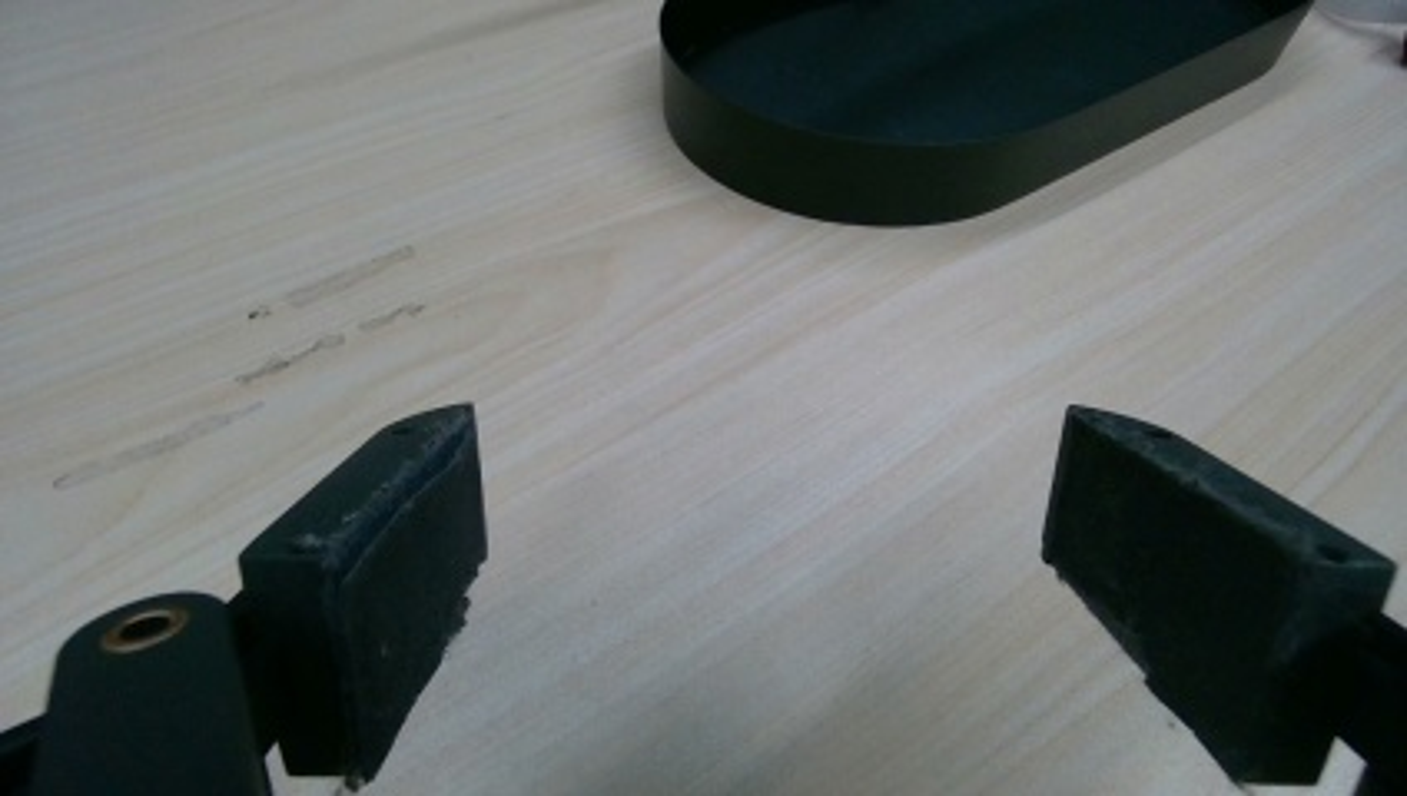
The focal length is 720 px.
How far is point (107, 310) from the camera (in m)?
0.214
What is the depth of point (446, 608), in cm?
8.6
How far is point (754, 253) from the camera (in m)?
0.228
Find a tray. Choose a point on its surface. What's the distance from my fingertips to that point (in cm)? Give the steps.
Where the fingertips would meet: pixel (765, 446), depth ~ 11.4 cm
Tray: pixel (930, 170), depth ~ 22.1 cm
Ahead = object depth - fingertip depth = 22.1 - 11.4 = 10.7 cm
Right of the fingertips ~ 6.0 cm
Down from the fingertips ~ -7.8 cm
Distance = sqrt(ahead**2 + right**2 + down**2) = sqrt(10.7**2 + 6.0**2 + (-7.8)**2) = 14.5 cm
